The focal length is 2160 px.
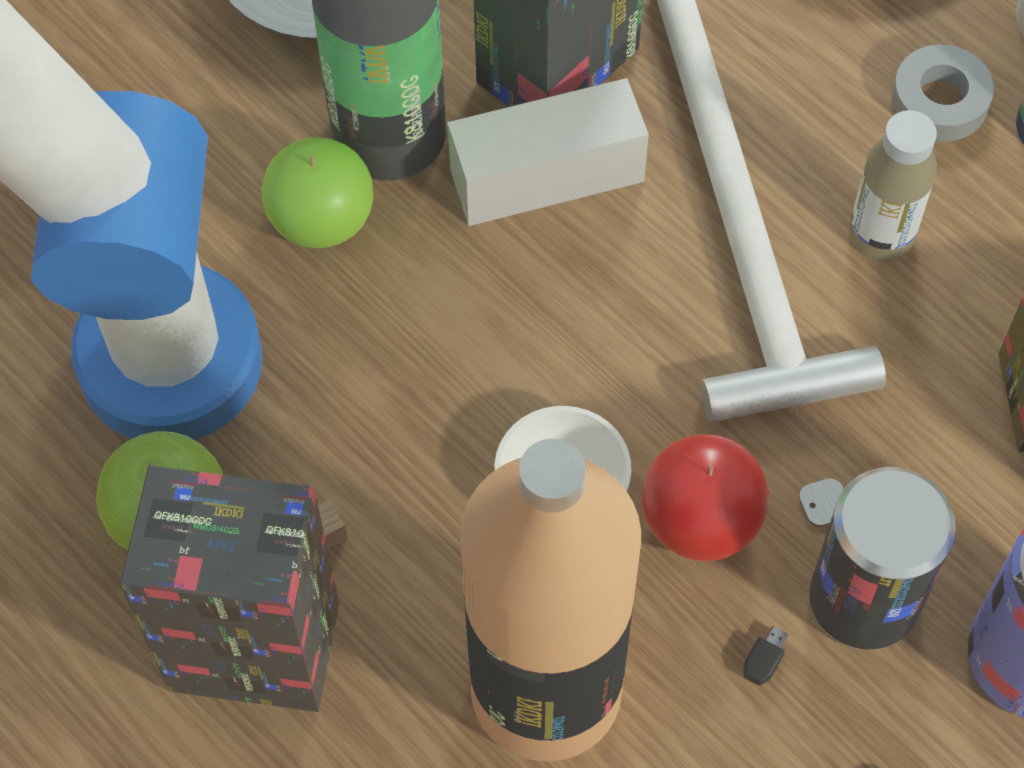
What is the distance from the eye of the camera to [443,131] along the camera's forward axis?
141.1 centimetres

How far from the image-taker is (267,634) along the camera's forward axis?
3.734 ft

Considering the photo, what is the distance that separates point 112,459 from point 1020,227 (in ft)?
1.954

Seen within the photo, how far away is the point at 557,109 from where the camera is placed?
4.489 feet

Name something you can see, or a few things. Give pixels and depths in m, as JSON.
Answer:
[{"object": "bottle", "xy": [894, 188], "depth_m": 1.307}, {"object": "box", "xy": [233, 587], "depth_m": 1.100}]

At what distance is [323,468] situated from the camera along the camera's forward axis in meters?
1.319

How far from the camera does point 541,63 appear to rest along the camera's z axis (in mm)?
1357

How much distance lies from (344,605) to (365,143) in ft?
0.985

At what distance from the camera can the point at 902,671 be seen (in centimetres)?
125.9

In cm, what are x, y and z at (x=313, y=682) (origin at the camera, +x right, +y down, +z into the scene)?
(-11.2, 16.8, 121.3)

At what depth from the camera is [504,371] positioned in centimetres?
134.8

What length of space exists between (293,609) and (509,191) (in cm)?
37.2

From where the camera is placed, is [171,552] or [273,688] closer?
[171,552]

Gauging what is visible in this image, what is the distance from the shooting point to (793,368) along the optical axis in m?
1.319

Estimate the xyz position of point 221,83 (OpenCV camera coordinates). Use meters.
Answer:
(-0.195, -0.202, 1.446)

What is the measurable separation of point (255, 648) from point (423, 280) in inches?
12.25

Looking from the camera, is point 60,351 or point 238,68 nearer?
point 60,351

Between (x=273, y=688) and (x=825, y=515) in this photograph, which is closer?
(x=273, y=688)
